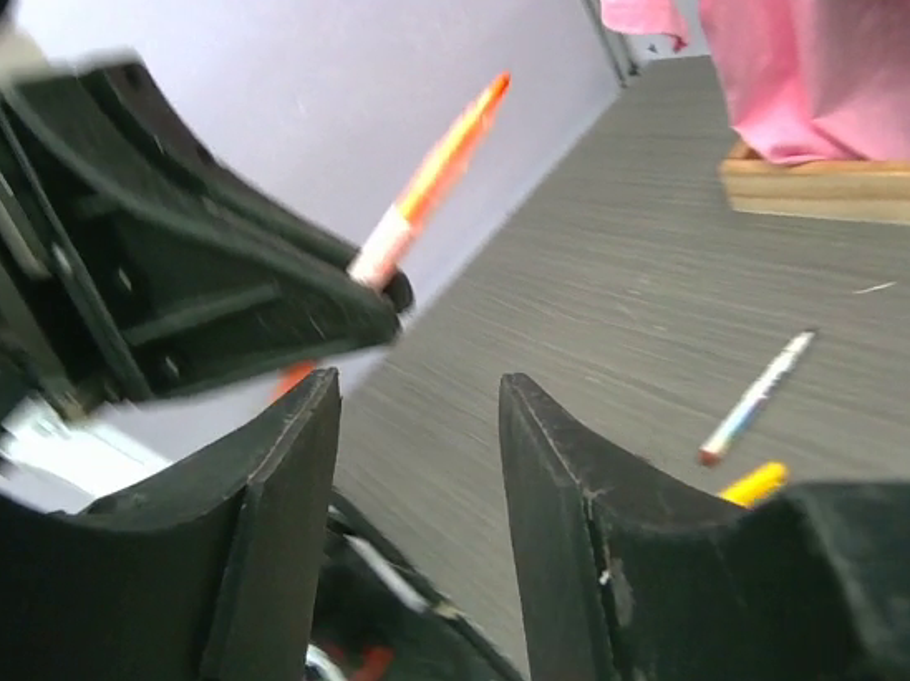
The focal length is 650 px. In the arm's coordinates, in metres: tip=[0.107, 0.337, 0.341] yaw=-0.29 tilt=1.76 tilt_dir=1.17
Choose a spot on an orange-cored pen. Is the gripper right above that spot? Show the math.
Orange-cored pen: pixel (445, 163)
Going straight down, the gripper lands: below the image
Error right in the image ≈ 0.024 m
Error up in the image ≈ 0.046 m
Image right, in the arm's axes = (cos(yaw), sin(yaw)) = (cos(-0.29), sin(-0.29)) = (0.958, -0.286)
Image up, in the arm's axes = (-sin(yaw), cos(yaw)) = (0.286, 0.958)
Move = error right × image right + error up × image up = 0.024 × (0.958, -0.286) + 0.046 × (0.286, 0.958) = (0.036, 0.037) m
Goal = tip + move = (0.107, 0.337) + (0.036, 0.037) = (0.143, 0.374) m
Distance to move = √(0.036² + 0.037²) = 0.052 m
Lined up (within 0.02 m)? 0.052 ≥ 0.02, so no
